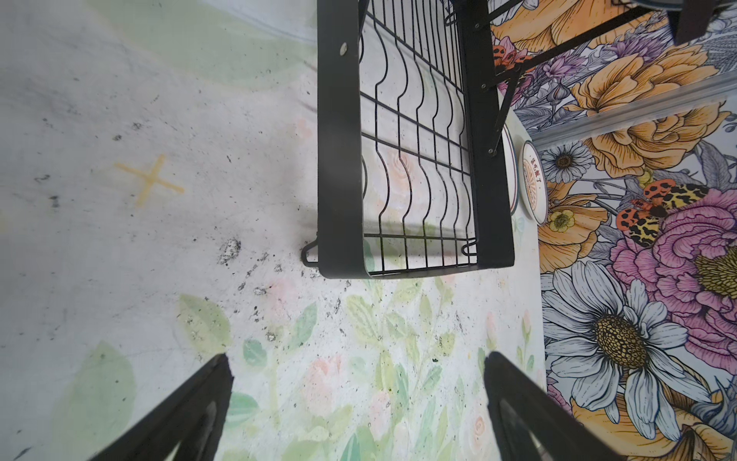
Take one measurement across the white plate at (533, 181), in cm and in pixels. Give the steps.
Physical size ~ 19.8 cm
Opposite edges: (527, 141), (539, 224)
Size in pixels = sqrt((539 - 527)**2 + (224 - 141)**2) = 84 px
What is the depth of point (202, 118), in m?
0.174
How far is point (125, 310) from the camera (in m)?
0.138
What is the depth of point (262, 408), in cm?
17.9
